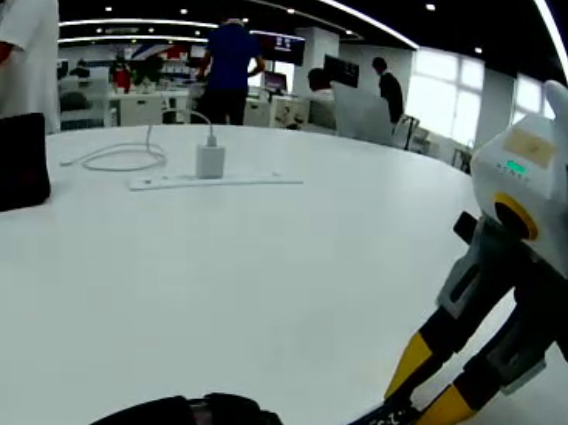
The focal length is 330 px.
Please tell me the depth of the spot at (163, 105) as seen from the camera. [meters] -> Close to 3.072 m.
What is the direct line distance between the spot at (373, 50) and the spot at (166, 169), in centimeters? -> Somewhere around 676.5 cm.
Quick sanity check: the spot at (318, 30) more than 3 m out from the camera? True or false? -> True.
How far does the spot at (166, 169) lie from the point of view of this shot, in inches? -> Around 21.3 in.
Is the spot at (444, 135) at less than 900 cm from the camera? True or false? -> True.
